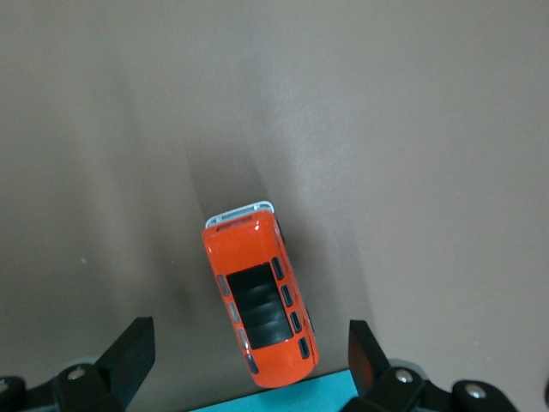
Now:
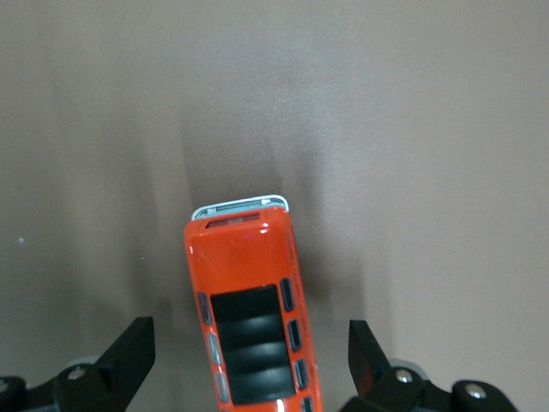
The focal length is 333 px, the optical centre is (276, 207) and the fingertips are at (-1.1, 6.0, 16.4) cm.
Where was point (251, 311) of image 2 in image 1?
[254, 282]
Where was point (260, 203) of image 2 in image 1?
[253, 209]
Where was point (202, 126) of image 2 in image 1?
[203, 159]
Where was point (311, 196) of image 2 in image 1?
[290, 198]
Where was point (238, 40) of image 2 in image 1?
[221, 94]
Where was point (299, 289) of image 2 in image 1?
[287, 264]
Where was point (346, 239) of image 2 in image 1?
[322, 228]
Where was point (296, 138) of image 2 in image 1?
[274, 158]
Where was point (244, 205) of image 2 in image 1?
[242, 212]
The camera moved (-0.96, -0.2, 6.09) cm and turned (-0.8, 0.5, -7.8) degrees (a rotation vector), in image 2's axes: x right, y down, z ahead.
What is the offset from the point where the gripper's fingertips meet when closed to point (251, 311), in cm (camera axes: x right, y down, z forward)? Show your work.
Match in image 1: (254, 282)
Lens distortion: small
With the camera's turn undone = (254, 282) rotated by (0.8, -0.5, 7.8) degrees = (242, 273)
Shift in y = 273 - 311 = -38 px
Pixels from centre = 273 - 207 = 66 px
Depth = (focal length · move down - pixels from centre · move ahead) / shift = (333 · (-0.2) - 66 · 6.09) / (-38) = (-66.6 - 401.94) / (-38) = -468.54 / (-38) = 12.3 cm
Right of the camera = (x - centre x) · depth / focal length = (251 - 276) · 12.3 / 333 = -0.9 cm
Down from the camera = (y - centre y) · depth / focal length = (311 - 207) · 12.3 / 333 = 3.8 cm
From the fingertips = (right, down, depth) - fingertips = (-0.9, 3.8, 12.3) - (-1.1, 6.0, 16.4) = (0.2, -2.2, -4.1) cm
Would the fingertips close on that exact spot? no
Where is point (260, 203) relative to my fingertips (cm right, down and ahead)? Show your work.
Match in image 1: (253, 209)
Lens distortion: small
With the camera's turn undone = (253, 209) rotated by (0.8, -0.5, 7.8) degrees = (250, 201)
Shift in x = 250 - 260 = -10 px
Pixels from centre = 250 - 276 = -26 px
Depth = (focal length · move right - pixels from centre · move ahead) / shift = (333 · (-0.96) - (-26) · 6.09) / (-10) = (-319.68 - (-158.34)) / (-10) = -161.34 / (-10) = 16.1 cm
Right of the camera = (x - centre x) · depth / focal length = (260 - 276) · 16.1 / 333 = -0.8 cm
Down from the camera = (y - centre y) · depth / focal length = (203 - 207) · 16.1 / 333 = -0.2 cm
From the fingertips = (right, down, depth) - fingertips = (-0.8, -0.2, 16.1) - (-1.1, 6.0, 16.4) = (0.3, -6.2, -0.3) cm
Would the fingertips close on that exact spot? no
